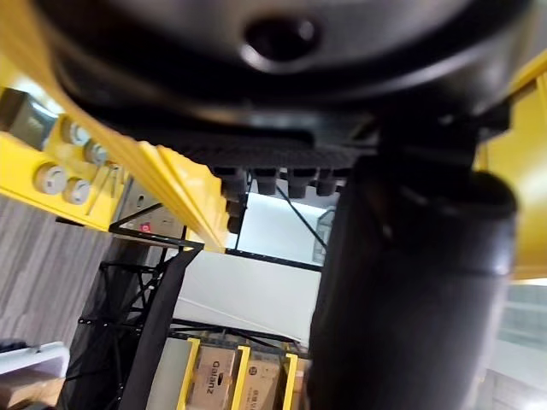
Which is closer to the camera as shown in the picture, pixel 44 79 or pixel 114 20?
pixel 114 20

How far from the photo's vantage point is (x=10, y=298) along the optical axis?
39.35 inches

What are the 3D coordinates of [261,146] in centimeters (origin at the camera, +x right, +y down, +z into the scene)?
(-0.6, -1.7, 6.1)

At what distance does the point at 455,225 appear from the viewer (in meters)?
0.043

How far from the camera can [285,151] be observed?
2.55 inches

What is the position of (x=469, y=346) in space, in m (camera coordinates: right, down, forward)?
(0.032, 0.022, 0.044)

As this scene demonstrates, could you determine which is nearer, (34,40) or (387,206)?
(387,206)

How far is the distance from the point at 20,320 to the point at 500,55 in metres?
1.617

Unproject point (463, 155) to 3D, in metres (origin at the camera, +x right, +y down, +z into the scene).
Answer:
(0.034, -0.012, 0.048)

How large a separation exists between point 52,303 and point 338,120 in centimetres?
174.9

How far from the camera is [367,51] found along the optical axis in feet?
0.135

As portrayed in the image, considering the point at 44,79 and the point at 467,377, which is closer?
the point at 467,377

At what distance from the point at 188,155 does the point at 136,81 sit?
0.98 inches

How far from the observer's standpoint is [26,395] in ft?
1.358

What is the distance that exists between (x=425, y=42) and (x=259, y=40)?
0.085 feet

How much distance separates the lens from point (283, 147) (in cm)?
6.2

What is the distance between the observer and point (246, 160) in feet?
0.234

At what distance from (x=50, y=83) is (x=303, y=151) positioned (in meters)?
0.143

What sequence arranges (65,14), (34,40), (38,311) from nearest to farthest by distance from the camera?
1. (65,14)
2. (34,40)
3. (38,311)

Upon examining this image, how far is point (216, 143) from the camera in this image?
0.199 feet

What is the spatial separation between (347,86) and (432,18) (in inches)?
0.58

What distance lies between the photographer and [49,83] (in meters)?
0.125

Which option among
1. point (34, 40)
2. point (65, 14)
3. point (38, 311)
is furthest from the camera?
point (38, 311)
